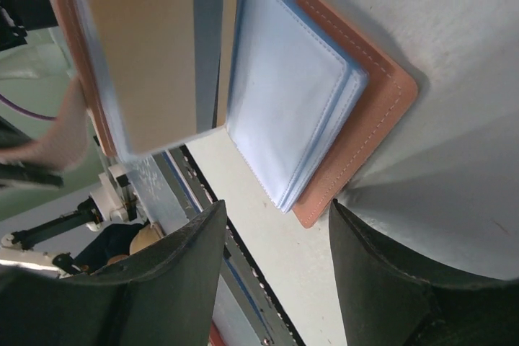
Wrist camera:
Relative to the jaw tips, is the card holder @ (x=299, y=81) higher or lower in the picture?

higher

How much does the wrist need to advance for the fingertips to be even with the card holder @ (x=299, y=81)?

0.022 m

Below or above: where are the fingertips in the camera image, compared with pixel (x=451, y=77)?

below

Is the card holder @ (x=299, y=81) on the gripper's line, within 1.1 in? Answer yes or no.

no

